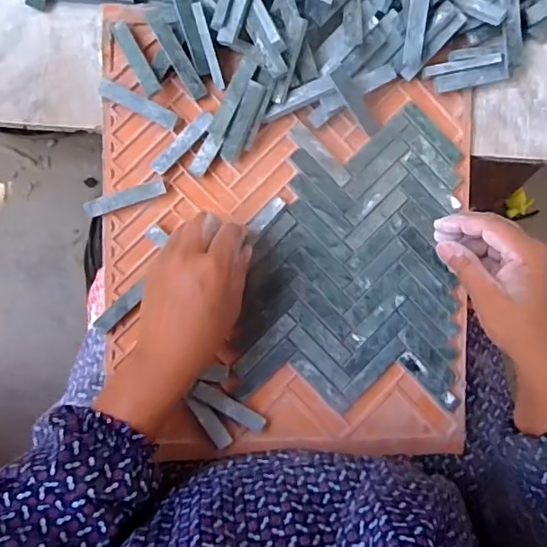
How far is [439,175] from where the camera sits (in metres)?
0.459

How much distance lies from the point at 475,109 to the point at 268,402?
0.306m

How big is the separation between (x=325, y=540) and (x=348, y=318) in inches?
7.07

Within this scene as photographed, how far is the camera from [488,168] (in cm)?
81.4

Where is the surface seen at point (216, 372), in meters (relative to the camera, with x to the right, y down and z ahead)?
(-0.047, 0.081, 0.459)

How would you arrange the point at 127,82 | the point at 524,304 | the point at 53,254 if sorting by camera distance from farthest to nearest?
the point at 53,254, the point at 127,82, the point at 524,304

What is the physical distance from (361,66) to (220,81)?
0.372 ft

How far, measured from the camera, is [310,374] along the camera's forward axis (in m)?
0.461

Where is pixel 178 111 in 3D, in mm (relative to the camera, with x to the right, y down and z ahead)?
(-78, -133, 457)

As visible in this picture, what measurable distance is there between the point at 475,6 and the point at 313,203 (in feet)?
0.650

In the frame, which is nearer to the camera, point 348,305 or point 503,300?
point 503,300

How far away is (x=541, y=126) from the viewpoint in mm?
466

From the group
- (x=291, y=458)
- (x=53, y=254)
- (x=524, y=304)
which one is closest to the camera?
(x=524, y=304)

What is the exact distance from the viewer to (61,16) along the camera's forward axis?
0.447 metres

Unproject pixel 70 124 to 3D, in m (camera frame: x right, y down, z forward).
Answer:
(-0.166, -0.122, 0.460)

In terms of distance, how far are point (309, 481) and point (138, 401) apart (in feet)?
0.424

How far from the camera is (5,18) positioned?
0.446m

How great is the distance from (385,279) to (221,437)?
188 millimetres

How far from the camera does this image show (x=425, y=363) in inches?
18.21

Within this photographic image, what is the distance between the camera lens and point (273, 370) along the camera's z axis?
0.462m

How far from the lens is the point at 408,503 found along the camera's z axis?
32.2 cm

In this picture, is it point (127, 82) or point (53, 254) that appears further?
point (53, 254)

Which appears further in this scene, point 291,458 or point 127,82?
point 127,82
